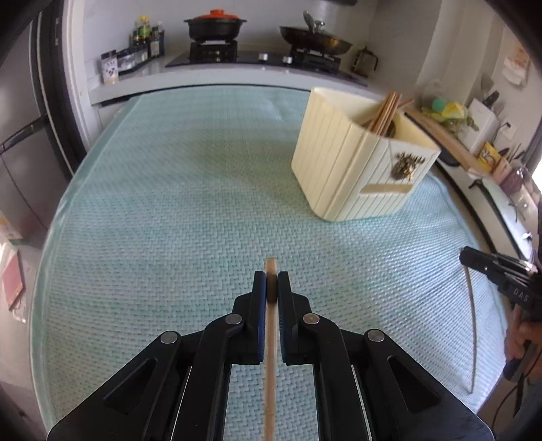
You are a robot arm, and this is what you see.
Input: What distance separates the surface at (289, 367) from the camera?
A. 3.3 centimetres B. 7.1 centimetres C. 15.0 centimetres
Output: C
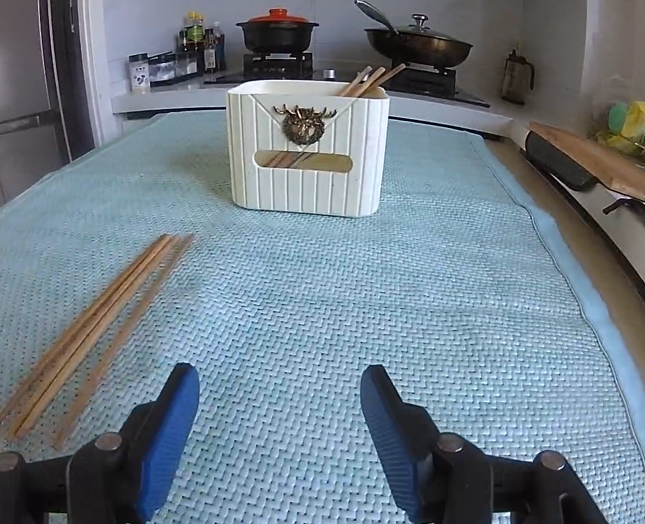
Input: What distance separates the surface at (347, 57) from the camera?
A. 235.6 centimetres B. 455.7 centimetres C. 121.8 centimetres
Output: C
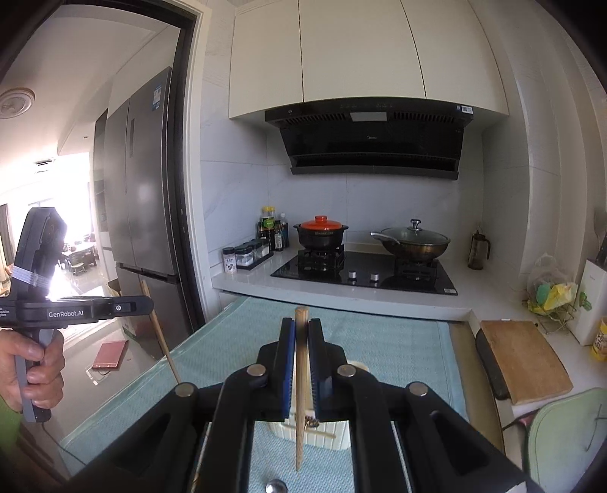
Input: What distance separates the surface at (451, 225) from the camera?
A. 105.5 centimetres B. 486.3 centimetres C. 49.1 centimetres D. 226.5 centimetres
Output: A
